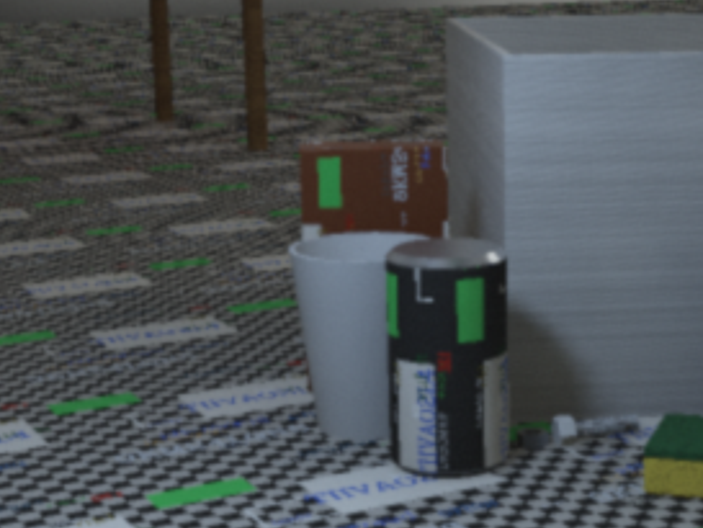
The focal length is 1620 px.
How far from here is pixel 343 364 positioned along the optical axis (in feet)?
3.065

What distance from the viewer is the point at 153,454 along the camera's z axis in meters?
0.936

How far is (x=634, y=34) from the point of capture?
131.6cm

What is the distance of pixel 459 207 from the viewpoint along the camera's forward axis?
1.242m

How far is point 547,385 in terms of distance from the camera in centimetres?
96.4

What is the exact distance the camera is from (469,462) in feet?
2.854

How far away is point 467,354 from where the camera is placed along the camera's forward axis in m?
0.857

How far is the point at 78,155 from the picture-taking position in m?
2.182

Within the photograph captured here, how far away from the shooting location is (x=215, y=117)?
2593 millimetres
